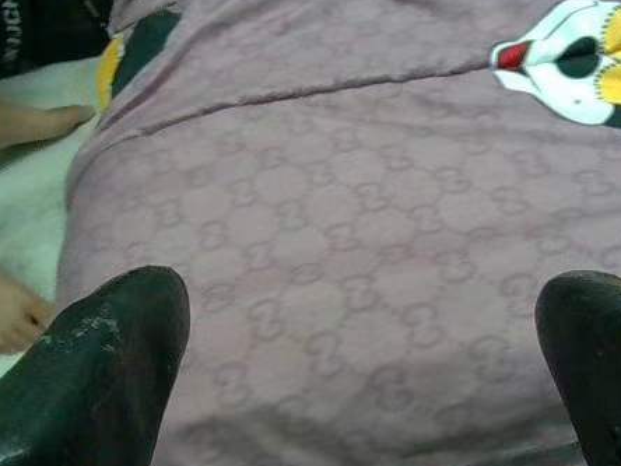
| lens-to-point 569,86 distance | 10 inches. |
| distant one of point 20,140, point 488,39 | Point 20,140. |
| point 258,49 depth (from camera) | 13 inches. |
